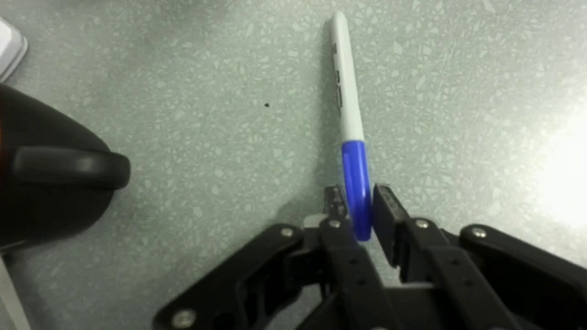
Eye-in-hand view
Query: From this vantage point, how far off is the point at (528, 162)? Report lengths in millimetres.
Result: About 181 mm from the camera.
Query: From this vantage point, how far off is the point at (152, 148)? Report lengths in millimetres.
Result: It's about 217 mm away.
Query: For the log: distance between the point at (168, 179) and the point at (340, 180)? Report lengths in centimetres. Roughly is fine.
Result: Roughly 11 cm.
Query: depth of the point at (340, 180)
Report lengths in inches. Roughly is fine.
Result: I'd say 8 in.
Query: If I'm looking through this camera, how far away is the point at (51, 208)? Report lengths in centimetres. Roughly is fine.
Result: I'd say 16 cm.
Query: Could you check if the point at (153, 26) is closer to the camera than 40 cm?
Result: Yes.
